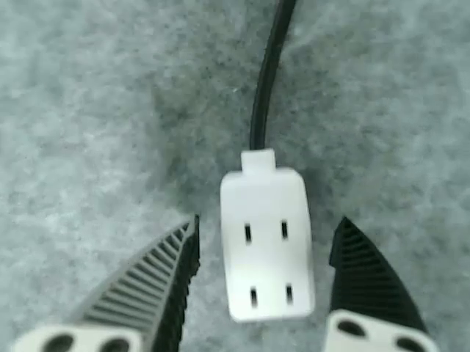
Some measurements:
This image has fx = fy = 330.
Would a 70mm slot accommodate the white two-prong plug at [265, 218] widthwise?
yes
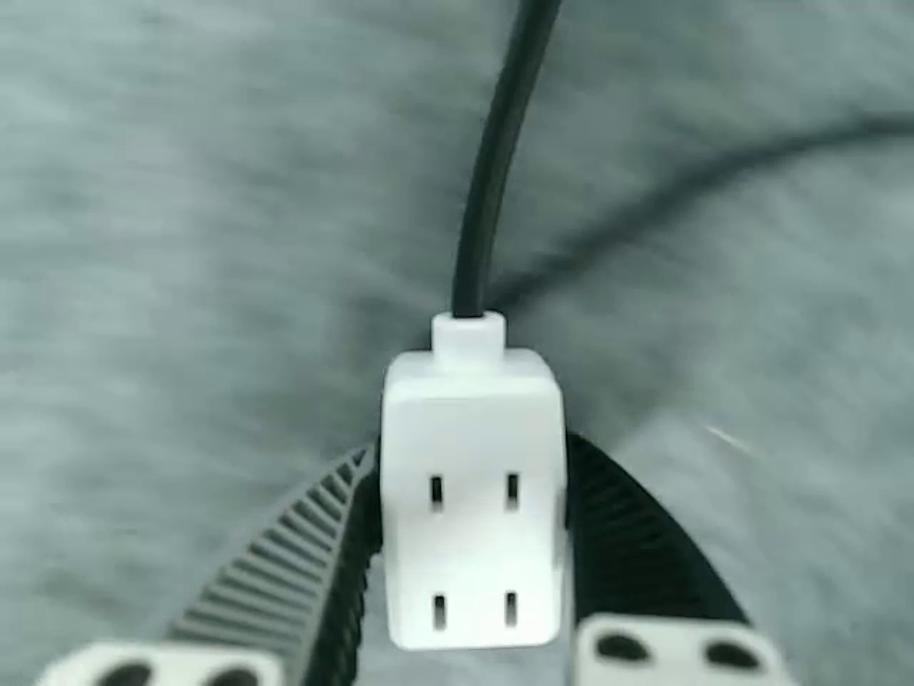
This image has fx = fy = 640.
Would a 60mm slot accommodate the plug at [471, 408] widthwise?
yes
